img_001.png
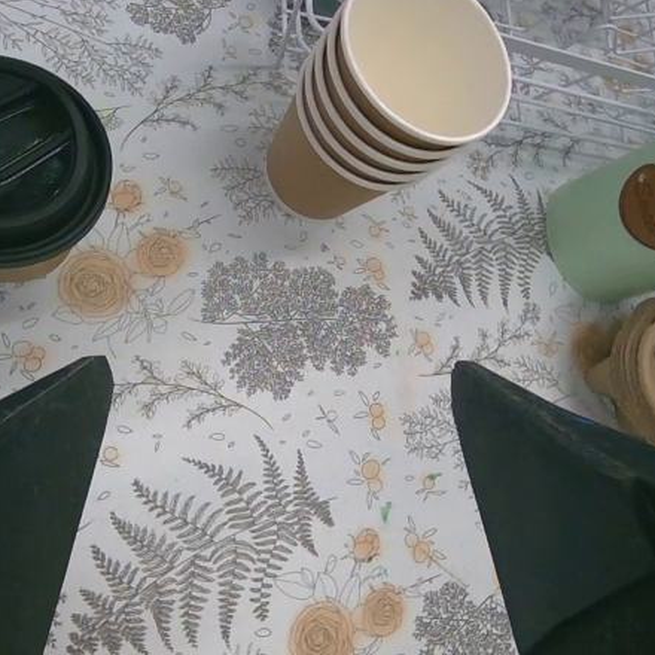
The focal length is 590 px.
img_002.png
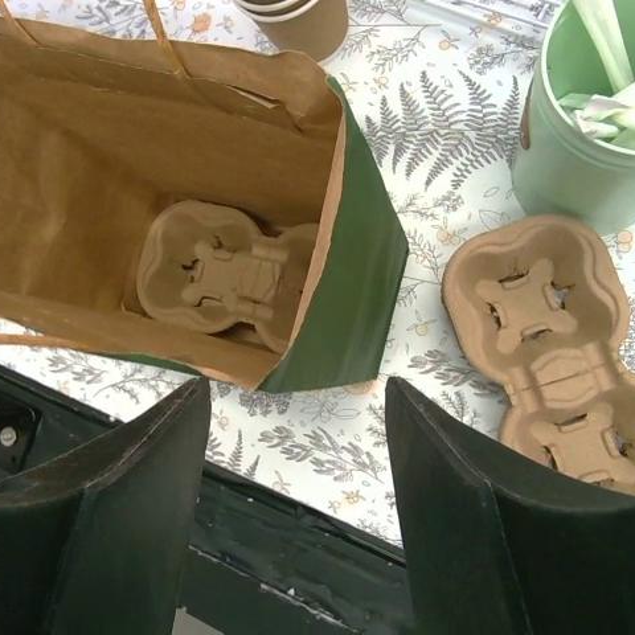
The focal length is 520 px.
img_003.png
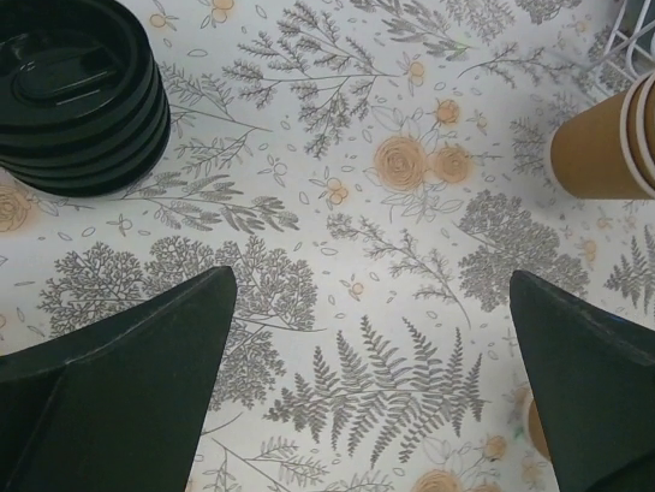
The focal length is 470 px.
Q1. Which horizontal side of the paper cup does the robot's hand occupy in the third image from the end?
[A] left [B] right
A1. A

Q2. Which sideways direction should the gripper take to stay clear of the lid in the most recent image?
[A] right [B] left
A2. A

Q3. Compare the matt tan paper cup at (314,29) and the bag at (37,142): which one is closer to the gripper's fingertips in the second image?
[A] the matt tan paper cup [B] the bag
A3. B

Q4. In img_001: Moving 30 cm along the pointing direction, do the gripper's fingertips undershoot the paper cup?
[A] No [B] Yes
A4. A

